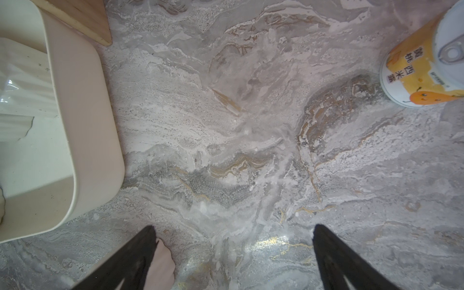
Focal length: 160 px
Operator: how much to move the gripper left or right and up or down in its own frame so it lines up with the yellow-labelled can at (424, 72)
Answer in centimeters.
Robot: Right by 16.8 cm, up by 7.5 cm
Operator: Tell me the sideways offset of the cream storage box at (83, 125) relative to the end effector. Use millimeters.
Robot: Left by 176 mm
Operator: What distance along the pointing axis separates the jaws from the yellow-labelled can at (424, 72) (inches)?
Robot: 3.7 in
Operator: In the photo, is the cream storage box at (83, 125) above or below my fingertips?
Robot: Above
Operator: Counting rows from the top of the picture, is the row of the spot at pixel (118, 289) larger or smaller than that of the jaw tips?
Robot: Larger
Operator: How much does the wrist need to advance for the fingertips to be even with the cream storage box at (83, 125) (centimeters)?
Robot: 11.4 cm
